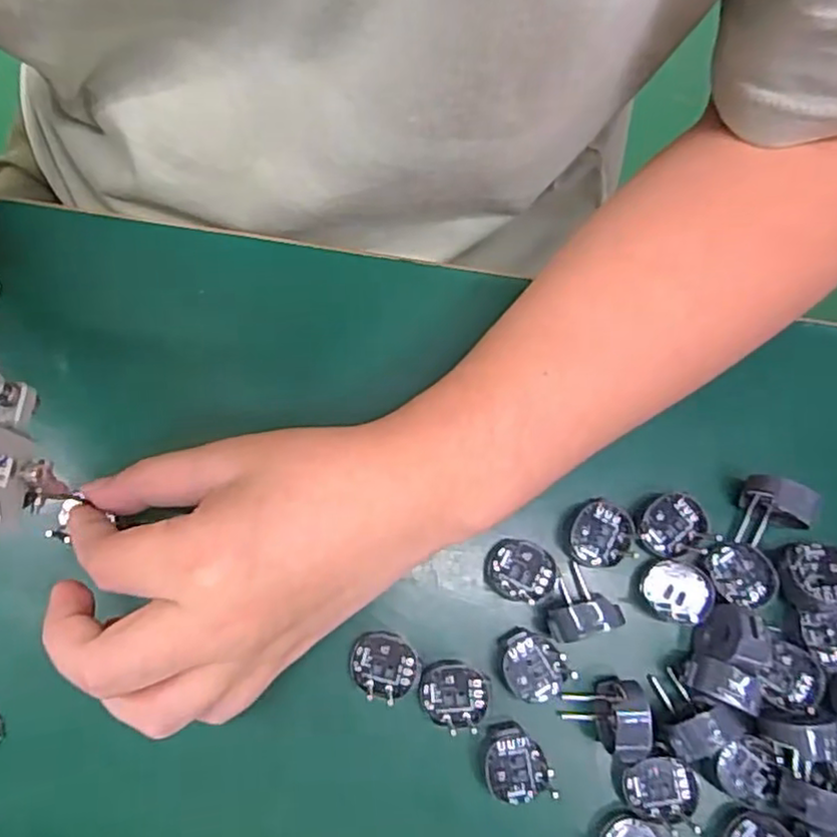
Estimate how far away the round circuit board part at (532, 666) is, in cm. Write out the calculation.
Opposite edges: (499, 676), (577, 676)
True size: about 3.2 cm
Apparent size = 577 - 499 = 78 px
Focal length: about 690 px
Distance = focal length * true size / apparent size = 690 * 3.2 / 78 = 28.3 cm
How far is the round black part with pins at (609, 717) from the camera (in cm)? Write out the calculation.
Opposite edges: (558, 715), (653, 715)
True size: about 3.8 cm
Apparent size = 653 - 558 = 95 px
Distance = focal length * true size / apparent size = 690 * 3.8 / 95 = 27.6 cm
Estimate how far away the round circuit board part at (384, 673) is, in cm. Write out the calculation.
Opposite edges: (388, 632), (388, 705)
True size: about 3.1 cm
Apparent size = 705 - 632 = 73 px
Distance = focal length * true size / apparent size = 690 * 3.1 / 73 = 29.3 cm
